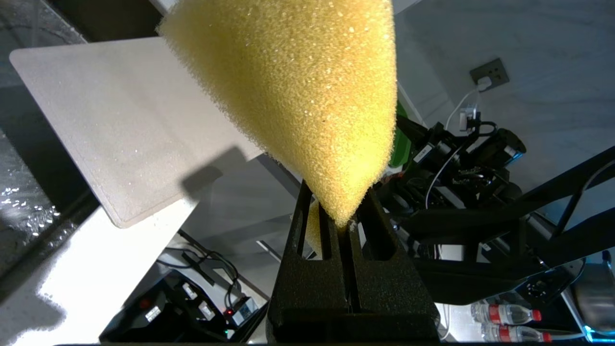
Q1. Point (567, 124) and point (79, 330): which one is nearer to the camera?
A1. point (79, 330)

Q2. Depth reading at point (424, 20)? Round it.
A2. 93 centimeters

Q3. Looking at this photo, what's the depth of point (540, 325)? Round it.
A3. 111 centimeters

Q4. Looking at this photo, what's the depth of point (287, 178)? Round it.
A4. 76 centimeters

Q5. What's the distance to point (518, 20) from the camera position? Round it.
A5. 85 centimeters

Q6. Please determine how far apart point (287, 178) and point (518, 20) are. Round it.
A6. 77 centimeters

